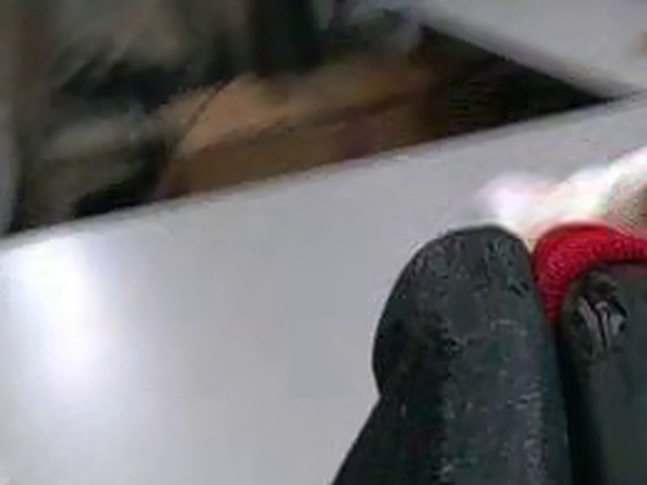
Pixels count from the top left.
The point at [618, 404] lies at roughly 3 inches from the camera.
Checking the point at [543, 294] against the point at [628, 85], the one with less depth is the point at [543, 294].
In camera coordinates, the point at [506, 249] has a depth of 4 inches.
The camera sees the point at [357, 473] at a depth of 3 inches.
